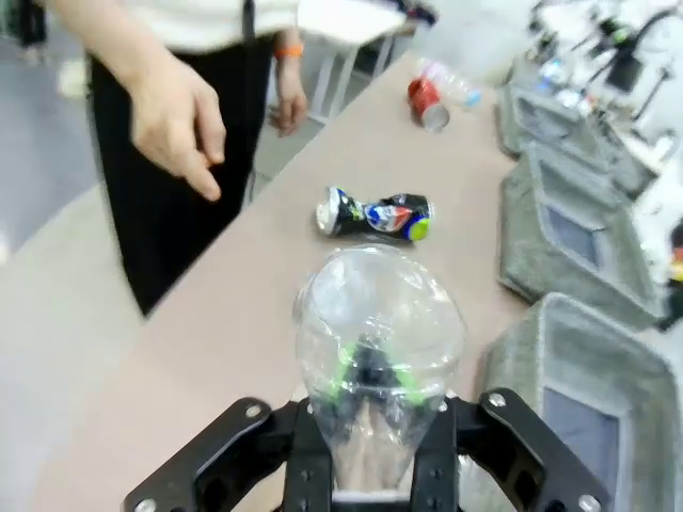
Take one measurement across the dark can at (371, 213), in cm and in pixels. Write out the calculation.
True span ≈ 12.1 cm
Opposite edges: (316, 210), (432, 218)
Span in pixels = √((432 − 316)² + (218 − 210)²) = 116 px
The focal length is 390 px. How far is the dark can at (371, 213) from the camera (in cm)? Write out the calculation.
Distance from the camera = focal length × true span ÷ span in pixels = 390 × 12.1 ÷ 116 = 40.7 cm
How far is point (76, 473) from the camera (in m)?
0.20
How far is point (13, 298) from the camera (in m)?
1.07
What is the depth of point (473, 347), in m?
0.36
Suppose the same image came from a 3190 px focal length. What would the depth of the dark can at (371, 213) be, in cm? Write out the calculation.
Distance from the camera = focal length × true span ÷ span in pixels = 3190 × 12.1 ÷ 116 = 332.8 cm
